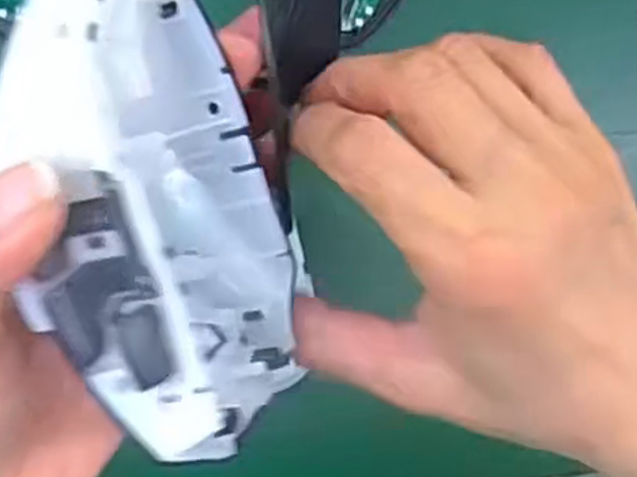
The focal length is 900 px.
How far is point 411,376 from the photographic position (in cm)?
23.8

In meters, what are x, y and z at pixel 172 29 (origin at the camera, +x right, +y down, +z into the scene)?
(-0.035, -0.050, 0.212)

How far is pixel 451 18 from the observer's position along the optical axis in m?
0.497

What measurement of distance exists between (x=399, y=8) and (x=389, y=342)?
295 millimetres

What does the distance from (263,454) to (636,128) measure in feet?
0.928

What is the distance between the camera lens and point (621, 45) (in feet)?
1.649

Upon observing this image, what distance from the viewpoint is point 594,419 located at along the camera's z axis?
0.233 metres

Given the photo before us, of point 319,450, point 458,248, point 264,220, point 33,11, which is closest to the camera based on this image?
point 33,11

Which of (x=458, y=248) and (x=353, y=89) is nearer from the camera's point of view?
(x=458, y=248)

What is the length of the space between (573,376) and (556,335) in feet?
0.047

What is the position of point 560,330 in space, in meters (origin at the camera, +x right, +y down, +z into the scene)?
(0.059, 0.023, 0.220)

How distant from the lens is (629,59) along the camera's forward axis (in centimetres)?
50.4

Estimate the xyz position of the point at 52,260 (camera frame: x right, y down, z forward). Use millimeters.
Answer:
(-53, 4, 181)

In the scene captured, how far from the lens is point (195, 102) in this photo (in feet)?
0.726

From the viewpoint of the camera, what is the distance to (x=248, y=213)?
9.13 inches

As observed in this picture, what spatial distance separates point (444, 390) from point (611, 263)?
0.179 feet

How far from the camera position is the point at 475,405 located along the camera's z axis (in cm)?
23.3

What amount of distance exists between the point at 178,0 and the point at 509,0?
334 mm

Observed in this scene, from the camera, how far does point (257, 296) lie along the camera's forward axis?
0.749ft

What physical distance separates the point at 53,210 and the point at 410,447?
1.236 ft

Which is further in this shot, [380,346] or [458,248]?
[380,346]

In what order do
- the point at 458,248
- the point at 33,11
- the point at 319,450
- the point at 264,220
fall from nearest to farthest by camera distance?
the point at 33,11, the point at 458,248, the point at 264,220, the point at 319,450

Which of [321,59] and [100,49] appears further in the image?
[321,59]
